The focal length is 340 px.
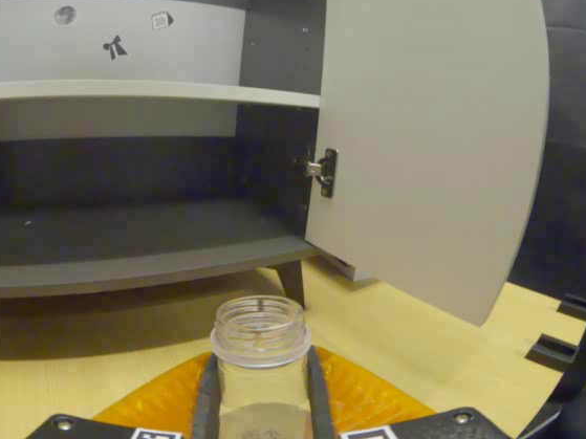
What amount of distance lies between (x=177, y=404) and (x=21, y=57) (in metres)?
0.59

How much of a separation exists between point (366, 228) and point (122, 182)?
42.3 centimetres

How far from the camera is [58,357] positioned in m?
0.30

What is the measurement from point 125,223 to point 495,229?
455mm

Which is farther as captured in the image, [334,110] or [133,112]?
[133,112]

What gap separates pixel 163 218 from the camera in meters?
0.48

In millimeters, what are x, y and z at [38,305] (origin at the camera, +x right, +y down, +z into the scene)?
(-373, 161, 381)

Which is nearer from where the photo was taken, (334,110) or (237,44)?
(334,110)

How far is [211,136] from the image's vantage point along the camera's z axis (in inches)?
23.45

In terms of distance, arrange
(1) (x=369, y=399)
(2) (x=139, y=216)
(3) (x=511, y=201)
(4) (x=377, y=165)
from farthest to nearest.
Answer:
(2) (x=139, y=216), (4) (x=377, y=165), (3) (x=511, y=201), (1) (x=369, y=399)

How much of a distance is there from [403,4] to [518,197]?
236 mm

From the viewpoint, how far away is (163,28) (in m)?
0.47

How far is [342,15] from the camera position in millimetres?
332

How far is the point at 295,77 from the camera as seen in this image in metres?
0.45

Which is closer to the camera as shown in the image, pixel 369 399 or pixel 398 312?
pixel 369 399

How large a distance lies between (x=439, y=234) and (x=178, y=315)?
0.36 m

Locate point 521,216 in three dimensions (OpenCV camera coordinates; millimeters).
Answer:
(180, 3, 220)

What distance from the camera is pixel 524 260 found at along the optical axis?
0.95 meters

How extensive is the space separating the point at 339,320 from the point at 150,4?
26.68 inches

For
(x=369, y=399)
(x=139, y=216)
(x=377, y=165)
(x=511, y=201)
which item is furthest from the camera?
(x=139, y=216)

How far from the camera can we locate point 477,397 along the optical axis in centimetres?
31.2

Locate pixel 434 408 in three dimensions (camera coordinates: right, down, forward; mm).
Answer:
(168, 251, 305)

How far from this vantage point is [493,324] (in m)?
0.46
